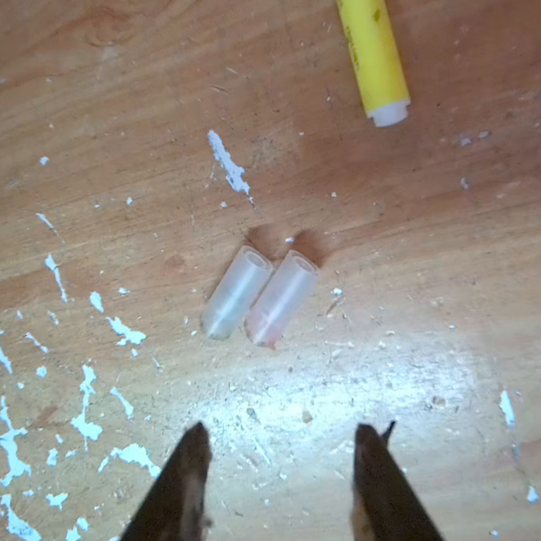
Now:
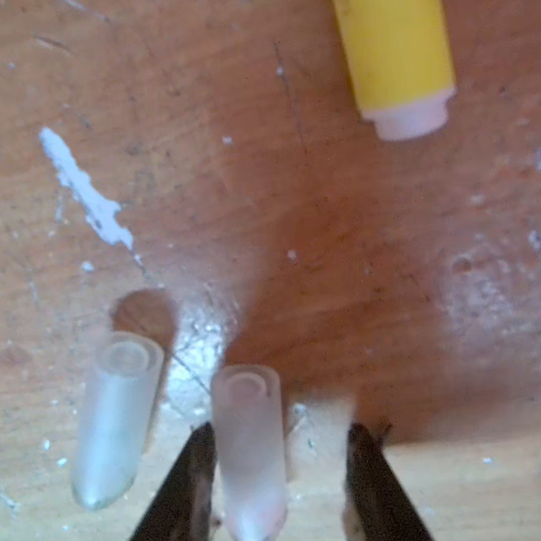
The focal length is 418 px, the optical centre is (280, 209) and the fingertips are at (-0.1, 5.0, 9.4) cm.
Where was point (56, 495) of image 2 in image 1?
[186, 359]
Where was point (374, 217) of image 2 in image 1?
[377, 173]
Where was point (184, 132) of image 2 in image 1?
[280, 130]
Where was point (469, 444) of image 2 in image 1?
[439, 315]
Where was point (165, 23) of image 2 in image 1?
[274, 78]
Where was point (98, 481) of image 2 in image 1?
[221, 321]
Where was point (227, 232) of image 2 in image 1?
[299, 183]
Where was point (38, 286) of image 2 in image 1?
[195, 217]
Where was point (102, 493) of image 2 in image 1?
[221, 330]
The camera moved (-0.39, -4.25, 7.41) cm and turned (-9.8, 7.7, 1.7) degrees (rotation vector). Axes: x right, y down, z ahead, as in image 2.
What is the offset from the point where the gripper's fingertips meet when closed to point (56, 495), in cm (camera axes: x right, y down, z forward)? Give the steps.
In image 1: (186, 359)
Lens distortion: small
Without the rotation = (186, 359) rotated by (9.8, -7.7, -1.7) degrees = (134, 290)
Shift in y = 290 - 495 = -205 px
Pixels from centre = 290 - 209 = 81 px
Depth = (focal length * move down - pixels from centre * move ahead) / shift = (418 * (-4.25) - 81 * 7.41) / (-205) = (-1776.5 - 600.21) / (-205) = -2376.71 / (-205) = 11.6 cm
Right of the camera ~ -6.2 cm
Down from the camera ~ 7.5 cm
From the fingertips = (right, down, depth) - fingertips = (-6.2, 7.5, 11.6) - (-0.1, 5.0, 9.4) = (-6.1, 2.5, 2.2) cm
Would the fingertips close on that exact spot? no
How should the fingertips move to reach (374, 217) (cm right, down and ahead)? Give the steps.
In image 1: (377, 173)
Lens distortion: small
Without the rotation = (377, 173) rotated by (9.8, -7.7, -1.7) degrees = (319, 99)
Shift in y = 99 - 217 = -118 px
Pixels from centre = 99 - 209 = -110 px
Depth = (focal length * move down - pixels from centre * move ahead) / shift = (418 * (-4.25) - (-110) * 7.41) / (-118) = (-1776.5 - (-815.1)) / (-118) = -961.4 / (-118) = 8.1 cm
Right of the camera = (x - centre x) * depth / focal length = (374 - 280) * 8.1 / 418 = 1.8 cm
Down from the camera = (y - centre y) * depth / focal length = (217 - 209) * 8.1 / 418 = 0.2 cm
From the fingertips = (right, down, depth) - fingertips = (1.8, 0.2, 8.1) - (-0.1, 5.0, 9.4) = (1.9, -4.8, -1.3) cm
Would the fingertips close on that exact spot? no
